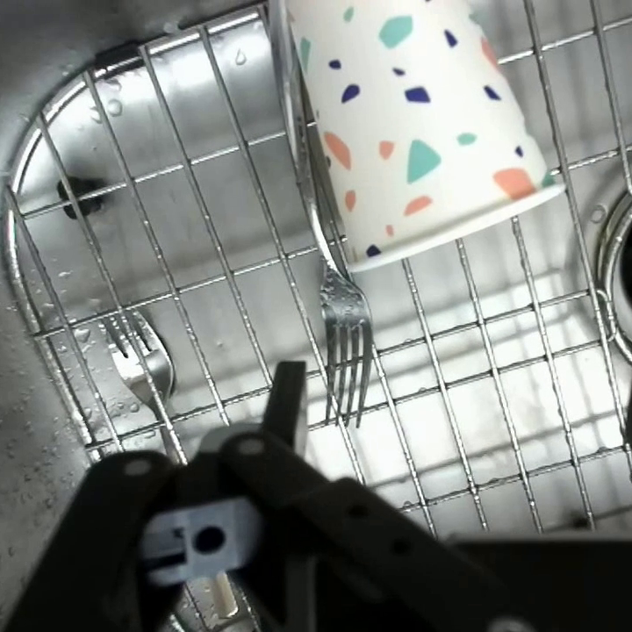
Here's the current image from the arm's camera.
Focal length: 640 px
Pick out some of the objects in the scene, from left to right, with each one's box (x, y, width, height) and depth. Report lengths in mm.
1. metal fork: [104, 312, 135, 308], 316 mm
2. metal fork: [269, 0, 104, 426], 310 mm
3. terrazzo pattern paper cup: [287, 0, 277, 272], 216 mm

